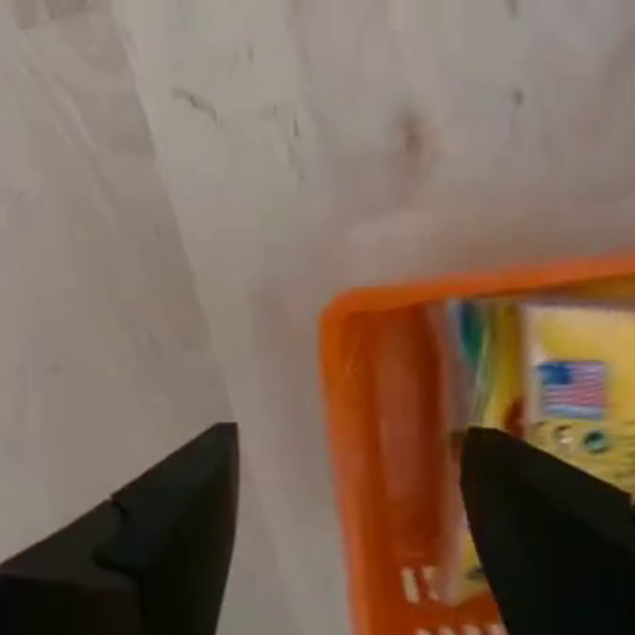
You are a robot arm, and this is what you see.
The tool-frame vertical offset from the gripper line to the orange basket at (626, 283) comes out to 2.0 centimeters up.
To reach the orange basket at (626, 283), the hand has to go right.
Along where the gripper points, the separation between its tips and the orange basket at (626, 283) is 3.9 centimeters.
